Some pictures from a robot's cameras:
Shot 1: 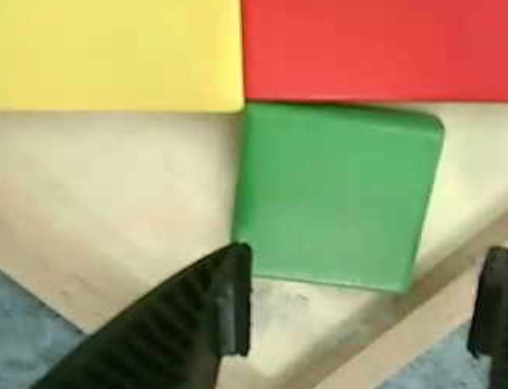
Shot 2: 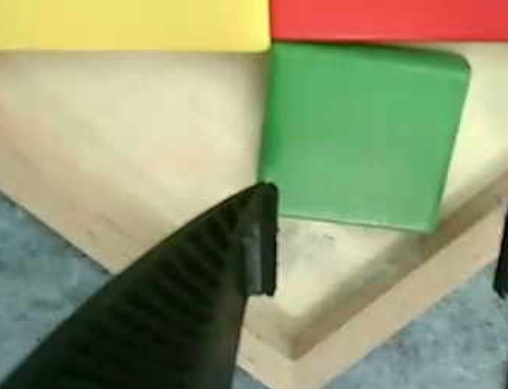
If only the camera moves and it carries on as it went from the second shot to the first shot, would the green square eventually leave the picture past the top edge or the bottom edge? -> the bottom edge
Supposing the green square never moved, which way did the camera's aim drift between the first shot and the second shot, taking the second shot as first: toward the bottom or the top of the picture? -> the top
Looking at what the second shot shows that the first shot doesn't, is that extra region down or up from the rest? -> down
